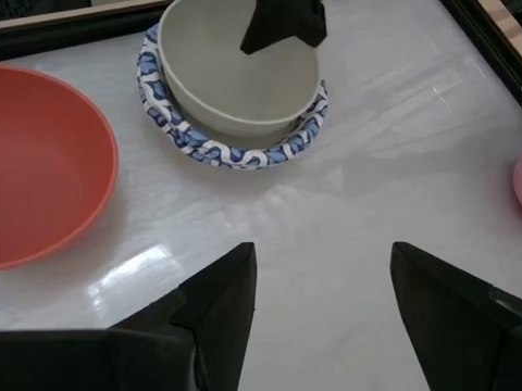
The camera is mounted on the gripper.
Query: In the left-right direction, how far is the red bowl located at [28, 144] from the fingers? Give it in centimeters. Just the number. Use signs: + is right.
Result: -22.9
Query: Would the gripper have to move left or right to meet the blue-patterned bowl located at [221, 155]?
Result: left
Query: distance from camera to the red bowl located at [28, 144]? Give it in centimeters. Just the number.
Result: 29.0
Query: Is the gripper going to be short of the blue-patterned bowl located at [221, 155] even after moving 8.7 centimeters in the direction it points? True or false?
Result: True
